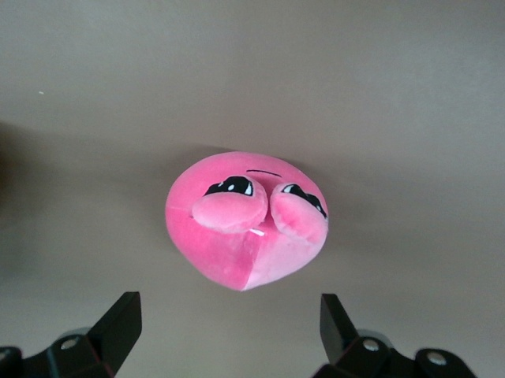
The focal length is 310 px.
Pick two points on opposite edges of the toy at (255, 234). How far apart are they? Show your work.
True size ≈ 14.5 cm
Edge pixels: (216, 155), (278, 279)
Apparent size = √((278 − 216)² + (279 − 155)²) = 139 px
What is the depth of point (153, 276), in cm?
45.1
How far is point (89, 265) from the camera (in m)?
0.44
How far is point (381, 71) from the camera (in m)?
0.36
